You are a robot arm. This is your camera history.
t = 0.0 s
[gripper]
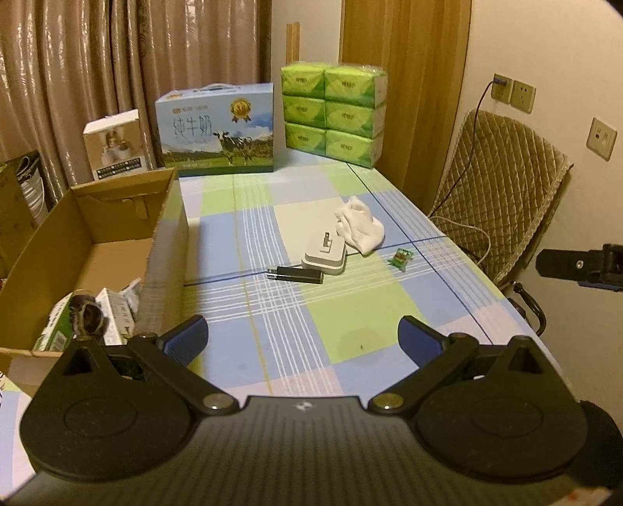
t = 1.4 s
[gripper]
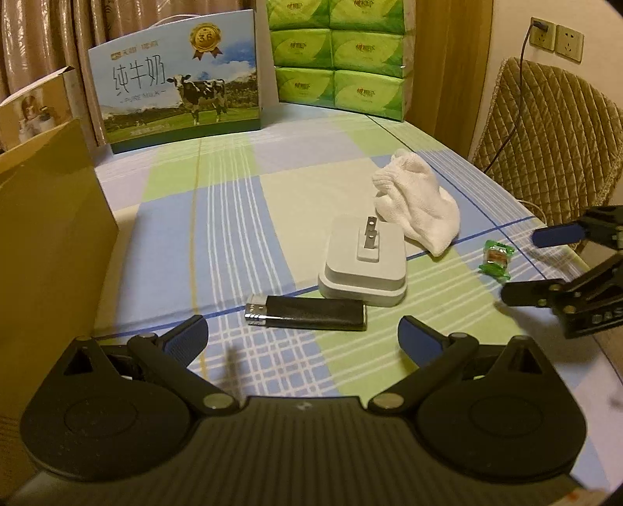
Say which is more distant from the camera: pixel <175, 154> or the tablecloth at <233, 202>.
pixel <175, 154>
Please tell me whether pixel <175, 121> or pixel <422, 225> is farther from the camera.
pixel <175, 121>
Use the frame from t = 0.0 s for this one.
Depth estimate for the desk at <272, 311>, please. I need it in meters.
0.379
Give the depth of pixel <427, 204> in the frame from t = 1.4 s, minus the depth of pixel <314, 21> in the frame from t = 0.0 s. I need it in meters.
-0.507
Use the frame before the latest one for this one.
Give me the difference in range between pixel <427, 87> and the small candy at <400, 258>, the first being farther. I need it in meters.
0.350
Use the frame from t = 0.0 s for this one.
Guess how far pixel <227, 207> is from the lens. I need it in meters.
0.568
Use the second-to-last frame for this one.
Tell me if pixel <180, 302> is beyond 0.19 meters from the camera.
yes
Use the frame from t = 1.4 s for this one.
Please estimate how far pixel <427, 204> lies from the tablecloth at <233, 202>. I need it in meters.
0.189
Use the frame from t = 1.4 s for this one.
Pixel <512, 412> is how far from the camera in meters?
0.045
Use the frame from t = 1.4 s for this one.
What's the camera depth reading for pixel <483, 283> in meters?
0.209
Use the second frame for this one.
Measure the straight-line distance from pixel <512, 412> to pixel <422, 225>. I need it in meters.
0.197
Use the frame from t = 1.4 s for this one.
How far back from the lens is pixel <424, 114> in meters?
0.677
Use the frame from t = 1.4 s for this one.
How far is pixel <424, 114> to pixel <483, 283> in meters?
0.633
